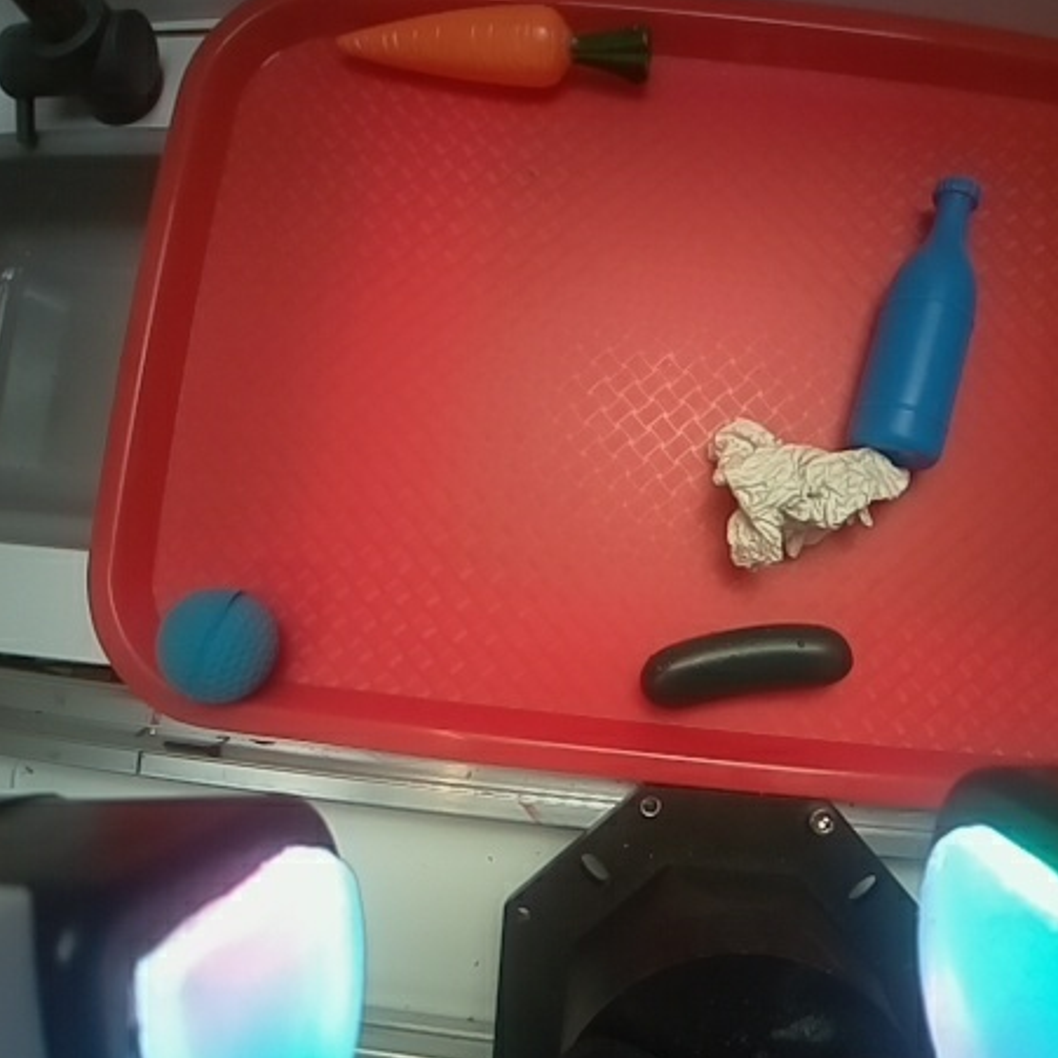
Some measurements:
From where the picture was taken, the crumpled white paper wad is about 0.256 m away.
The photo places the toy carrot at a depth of 0.293 m.
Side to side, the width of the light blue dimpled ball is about 0.040 m.
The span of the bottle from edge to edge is 0.033 m.
